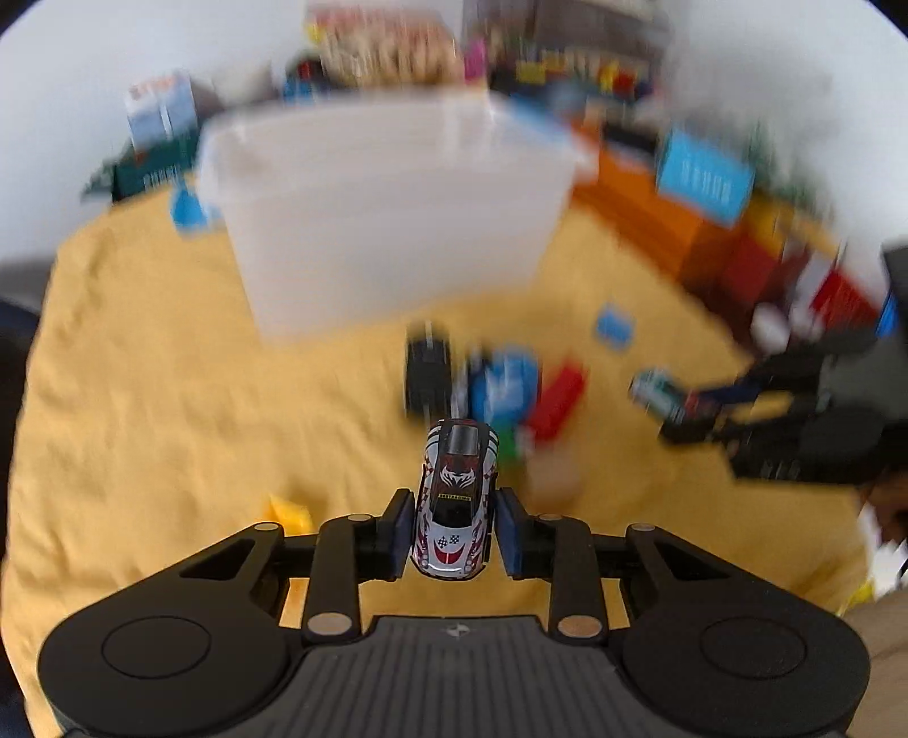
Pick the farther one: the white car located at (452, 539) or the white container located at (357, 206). the white container
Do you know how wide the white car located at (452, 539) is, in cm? 2.4 centimetres
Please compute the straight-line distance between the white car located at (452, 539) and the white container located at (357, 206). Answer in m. 0.190 metres
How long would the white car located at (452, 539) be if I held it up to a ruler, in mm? 55 millimetres
